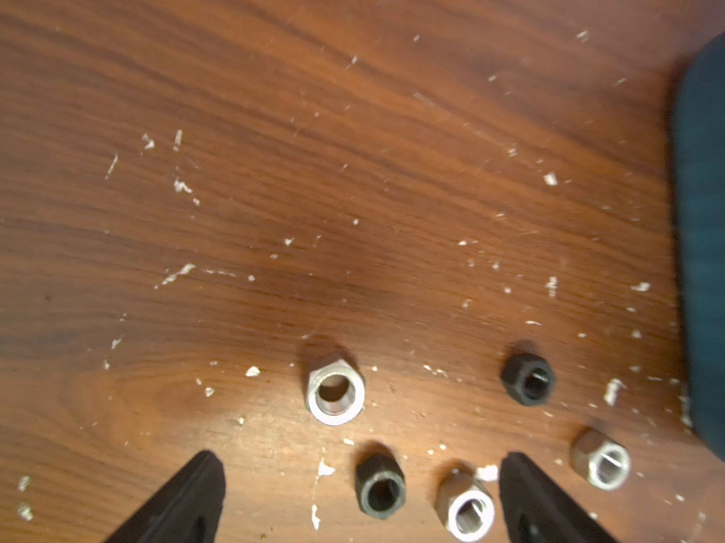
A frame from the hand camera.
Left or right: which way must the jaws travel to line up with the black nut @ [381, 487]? right
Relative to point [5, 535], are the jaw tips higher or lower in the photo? higher
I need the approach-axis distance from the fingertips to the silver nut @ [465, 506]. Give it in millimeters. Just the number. 35
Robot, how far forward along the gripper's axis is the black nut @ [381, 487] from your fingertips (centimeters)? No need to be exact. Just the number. 3
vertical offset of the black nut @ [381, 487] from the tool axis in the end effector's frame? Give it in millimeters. down: 62
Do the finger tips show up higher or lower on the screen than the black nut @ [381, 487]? higher
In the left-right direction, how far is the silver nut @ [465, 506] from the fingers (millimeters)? right: 52
